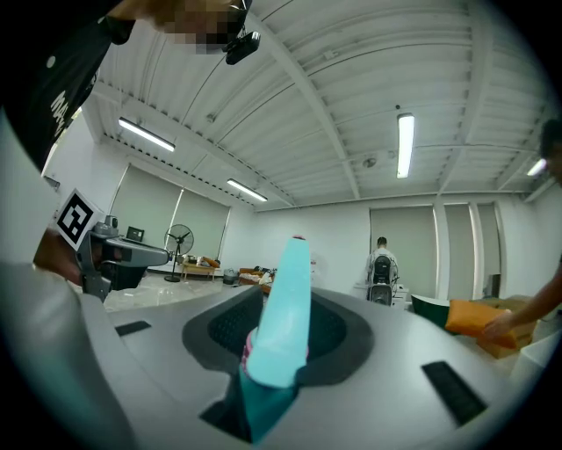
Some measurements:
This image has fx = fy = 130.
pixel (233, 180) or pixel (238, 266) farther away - Pixel (238, 266)
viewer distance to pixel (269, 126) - 1.6 metres
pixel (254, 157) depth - 2.4 metres
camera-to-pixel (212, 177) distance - 3.4 metres
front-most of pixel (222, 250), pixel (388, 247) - Pixel (388, 247)
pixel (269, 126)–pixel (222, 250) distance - 3.9 metres
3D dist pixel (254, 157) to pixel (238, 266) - 3.8 metres
